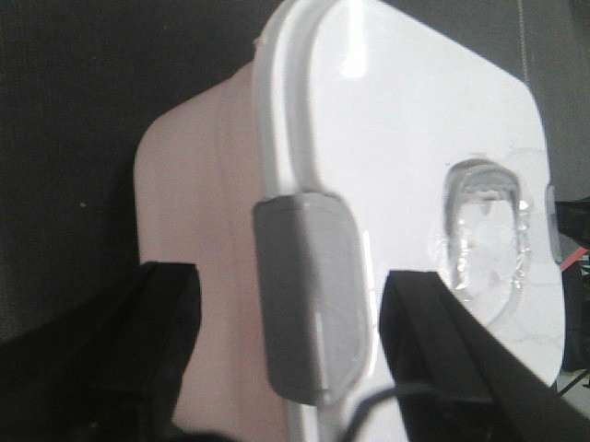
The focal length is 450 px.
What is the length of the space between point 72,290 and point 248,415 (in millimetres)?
118

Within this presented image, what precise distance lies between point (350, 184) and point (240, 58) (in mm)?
207

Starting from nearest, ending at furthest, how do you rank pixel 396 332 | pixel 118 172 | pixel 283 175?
1. pixel 396 332
2. pixel 283 175
3. pixel 118 172

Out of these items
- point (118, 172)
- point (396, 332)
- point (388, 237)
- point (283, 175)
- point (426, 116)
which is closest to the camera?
point (396, 332)

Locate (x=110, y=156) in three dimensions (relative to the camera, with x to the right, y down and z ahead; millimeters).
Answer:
(-103, -26, 270)

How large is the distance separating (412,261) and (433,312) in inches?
4.33

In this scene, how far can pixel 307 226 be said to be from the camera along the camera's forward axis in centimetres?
15.4

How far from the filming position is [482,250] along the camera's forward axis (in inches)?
10.24

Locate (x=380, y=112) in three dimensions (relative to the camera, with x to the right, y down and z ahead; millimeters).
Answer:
(42, -38, 197)

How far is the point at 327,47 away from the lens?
178 millimetres

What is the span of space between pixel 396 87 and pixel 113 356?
17.2cm

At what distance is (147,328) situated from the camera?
8.8 cm

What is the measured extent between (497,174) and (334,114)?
0.148m

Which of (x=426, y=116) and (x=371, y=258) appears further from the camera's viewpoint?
(x=426, y=116)

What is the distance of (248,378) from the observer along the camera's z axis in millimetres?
180

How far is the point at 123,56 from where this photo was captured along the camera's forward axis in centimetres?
28.2

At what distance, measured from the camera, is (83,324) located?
0.083 m

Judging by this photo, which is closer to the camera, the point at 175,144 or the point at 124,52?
the point at 175,144

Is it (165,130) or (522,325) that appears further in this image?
(522,325)

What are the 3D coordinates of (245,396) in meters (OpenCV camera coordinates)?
(-0.015, 0.078, 0.181)

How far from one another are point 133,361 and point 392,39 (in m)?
0.185

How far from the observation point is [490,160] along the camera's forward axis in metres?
0.278

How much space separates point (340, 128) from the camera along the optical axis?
0.176m
